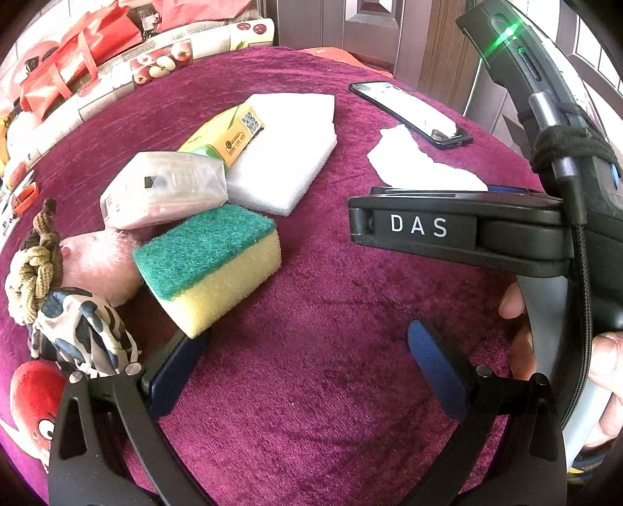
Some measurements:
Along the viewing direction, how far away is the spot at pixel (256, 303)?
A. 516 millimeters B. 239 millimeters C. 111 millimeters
C

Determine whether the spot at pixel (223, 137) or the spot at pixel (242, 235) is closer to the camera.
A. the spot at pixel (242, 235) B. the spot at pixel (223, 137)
A

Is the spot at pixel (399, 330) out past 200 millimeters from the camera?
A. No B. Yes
A

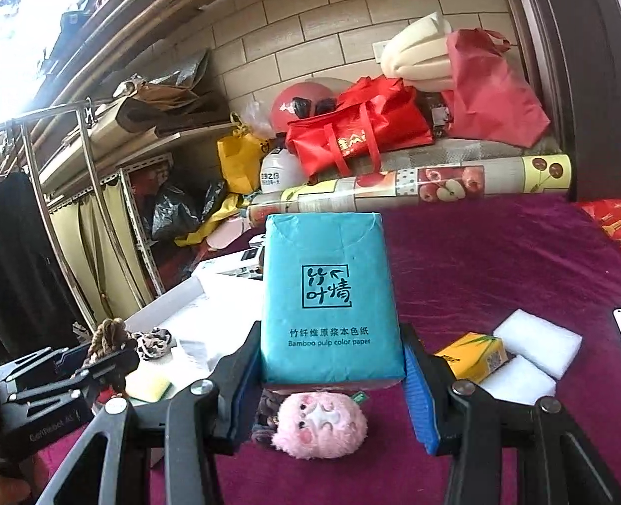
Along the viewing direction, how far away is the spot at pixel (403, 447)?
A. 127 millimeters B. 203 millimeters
B

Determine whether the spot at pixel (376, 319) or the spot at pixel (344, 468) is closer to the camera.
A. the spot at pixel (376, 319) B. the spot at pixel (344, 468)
A

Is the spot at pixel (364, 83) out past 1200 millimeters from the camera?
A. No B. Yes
A

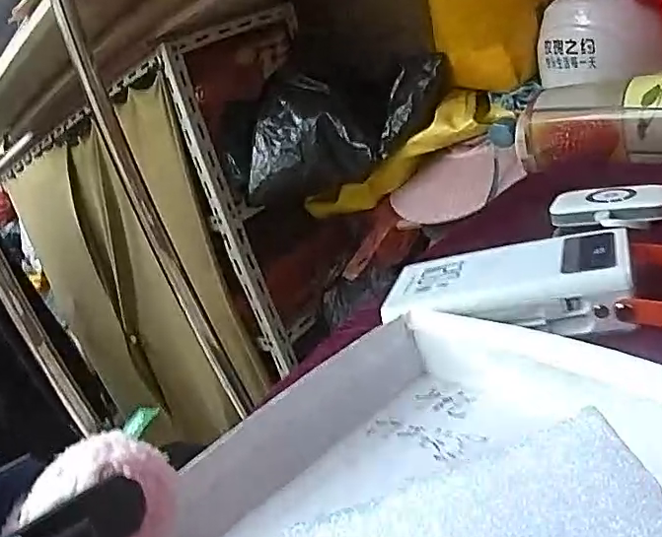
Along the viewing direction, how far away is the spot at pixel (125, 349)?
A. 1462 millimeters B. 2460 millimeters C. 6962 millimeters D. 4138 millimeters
A

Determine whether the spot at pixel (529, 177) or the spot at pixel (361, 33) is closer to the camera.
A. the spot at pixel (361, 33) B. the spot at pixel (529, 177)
B

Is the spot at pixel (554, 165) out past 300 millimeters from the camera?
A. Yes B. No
A

